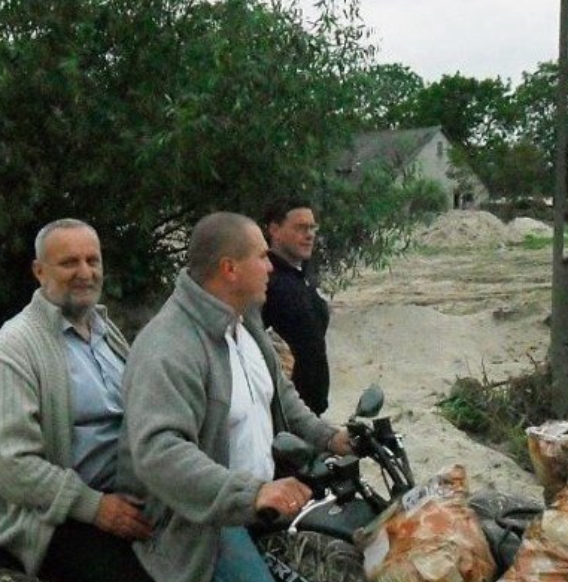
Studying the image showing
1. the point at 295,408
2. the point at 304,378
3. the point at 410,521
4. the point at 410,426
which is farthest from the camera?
the point at 410,426

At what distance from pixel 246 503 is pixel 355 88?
11.2 m

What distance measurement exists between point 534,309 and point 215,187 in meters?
6.58

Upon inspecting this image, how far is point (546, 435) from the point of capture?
338 cm

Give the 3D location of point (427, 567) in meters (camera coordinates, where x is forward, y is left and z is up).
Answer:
(2.98, -0.33, -0.63)

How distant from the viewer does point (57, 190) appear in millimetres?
13663

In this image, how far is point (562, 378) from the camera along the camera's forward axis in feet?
34.9

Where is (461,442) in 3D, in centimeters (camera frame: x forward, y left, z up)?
(956, -129, -110)

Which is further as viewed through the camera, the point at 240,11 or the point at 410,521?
the point at 240,11

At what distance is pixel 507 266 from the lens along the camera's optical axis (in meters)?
27.0

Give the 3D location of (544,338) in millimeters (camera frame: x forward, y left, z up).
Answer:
(17664, -3489, -629)

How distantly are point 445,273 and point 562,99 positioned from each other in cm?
1622

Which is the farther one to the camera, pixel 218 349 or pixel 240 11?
pixel 240 11

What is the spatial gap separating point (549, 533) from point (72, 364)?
4.83 feet

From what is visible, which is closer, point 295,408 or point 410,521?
point 410,521

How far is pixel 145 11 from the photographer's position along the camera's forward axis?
13.5 meters

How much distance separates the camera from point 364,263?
15817mm

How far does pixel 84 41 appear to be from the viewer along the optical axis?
13.3m

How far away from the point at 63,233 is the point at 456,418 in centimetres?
710

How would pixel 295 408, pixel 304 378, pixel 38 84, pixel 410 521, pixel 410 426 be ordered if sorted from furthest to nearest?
pixel 38 84, pixel 410 426, pixel 304 378, pixel 295 408, pixel 410 521

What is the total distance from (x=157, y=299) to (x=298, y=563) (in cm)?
1168

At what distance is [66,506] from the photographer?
134 inches

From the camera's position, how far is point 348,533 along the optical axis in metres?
3.33
